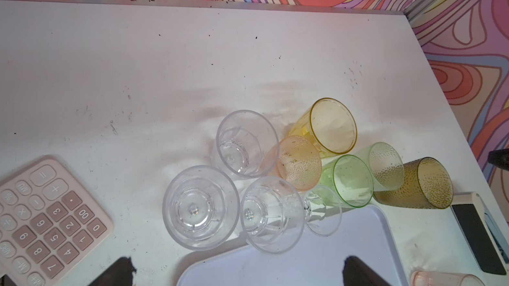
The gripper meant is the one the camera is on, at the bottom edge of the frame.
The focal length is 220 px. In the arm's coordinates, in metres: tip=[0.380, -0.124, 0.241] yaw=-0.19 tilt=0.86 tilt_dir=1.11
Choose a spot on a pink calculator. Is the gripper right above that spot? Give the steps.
Pink calculator: at (19, 222)
Going straight down, the gripper lands at: (185, 245)
Error right in the picture ~ -0.181 m
Error up in the picture ~ 0.025 m
Picture right, in the arm's axes = (cos(yaw), sin(yaw)) = (cos(-0.19), sin(-0.19)) = (0.982, -0.189)
Picture up, in the arm's axes = (-sin(yaw), cos(yaw)) = (0.189, 0.982)
Move = error right * picture right + error up * picture up = -0.181 * (0.982, -0.189) + 0.025 * (0.189, 0.982) = (-0.173, 0.059) m
Target = tip + move = (0.380, -0.124) + (-0.173, 0.059) = (0.207, -0.065) m
Length of the move = sqrt((-0.173)**2 + 0.059**2) = 0.183 m
Lined up (within 0.02 m)? 0.183 >= 0.02, so no
